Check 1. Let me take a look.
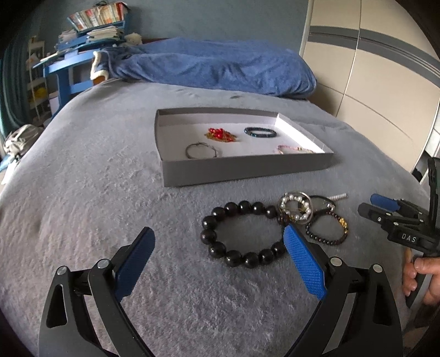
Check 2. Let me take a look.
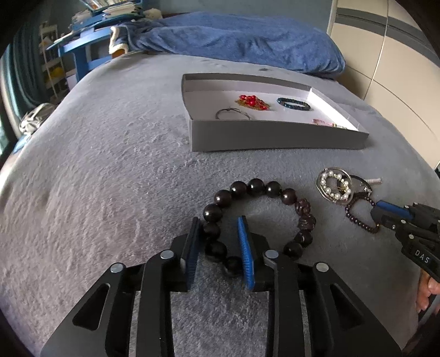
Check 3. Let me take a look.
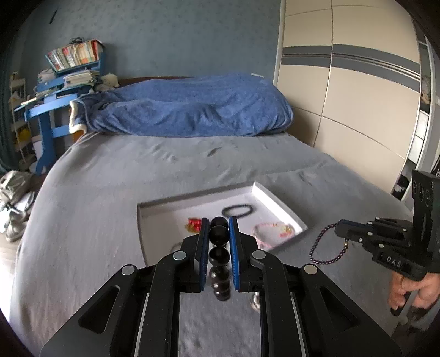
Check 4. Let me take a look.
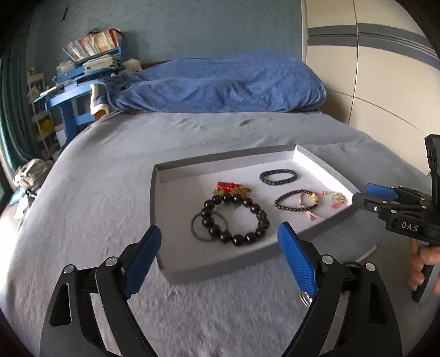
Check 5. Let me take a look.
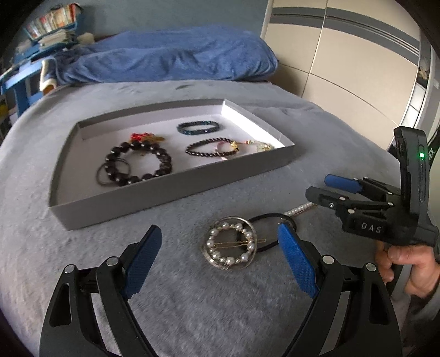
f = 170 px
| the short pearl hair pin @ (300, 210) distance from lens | 17.3 cm |
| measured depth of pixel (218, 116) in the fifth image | 32.6 cm |
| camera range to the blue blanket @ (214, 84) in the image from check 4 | 79.0 cm |
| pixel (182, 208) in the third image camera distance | 36.1 cm |
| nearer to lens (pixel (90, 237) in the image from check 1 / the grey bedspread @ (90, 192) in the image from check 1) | Pixel (90, 237) in the image from check 1 |
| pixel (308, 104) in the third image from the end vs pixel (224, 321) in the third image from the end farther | Pixel (308, 104) in the third image from the end |
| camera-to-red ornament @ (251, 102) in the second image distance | 24.7 cm |
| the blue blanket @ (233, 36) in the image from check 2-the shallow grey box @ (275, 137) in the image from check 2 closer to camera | The shallow grey box |
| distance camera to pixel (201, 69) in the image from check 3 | 144.1 cm |
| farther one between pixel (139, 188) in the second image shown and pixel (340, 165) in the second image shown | Pixel (340, 165) in the second image shown |
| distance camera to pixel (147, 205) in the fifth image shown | 14.1 cm |
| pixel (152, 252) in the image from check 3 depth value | 25.6 cm |
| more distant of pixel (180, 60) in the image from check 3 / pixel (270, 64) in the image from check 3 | Pixel (270, 64) in the image from check 3 |
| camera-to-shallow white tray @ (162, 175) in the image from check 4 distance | 27.4 cm |
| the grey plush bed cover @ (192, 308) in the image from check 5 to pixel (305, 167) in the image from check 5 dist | 24.4 cm |
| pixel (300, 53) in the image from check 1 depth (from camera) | 143.7 cm |
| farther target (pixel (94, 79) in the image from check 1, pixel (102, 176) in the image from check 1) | Pixel (94, 79) in the image from check 1 |
